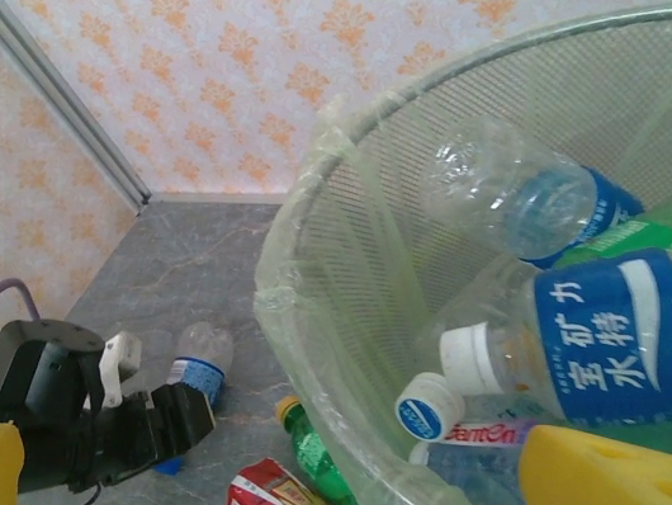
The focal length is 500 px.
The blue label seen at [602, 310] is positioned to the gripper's right.
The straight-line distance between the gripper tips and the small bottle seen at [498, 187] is 224 mm.
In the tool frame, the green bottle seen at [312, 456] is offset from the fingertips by 33 mm right, 246 mm down and 225 mm forward.
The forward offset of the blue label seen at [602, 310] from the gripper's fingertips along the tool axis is 79 mm.
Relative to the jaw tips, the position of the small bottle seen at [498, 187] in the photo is higher.
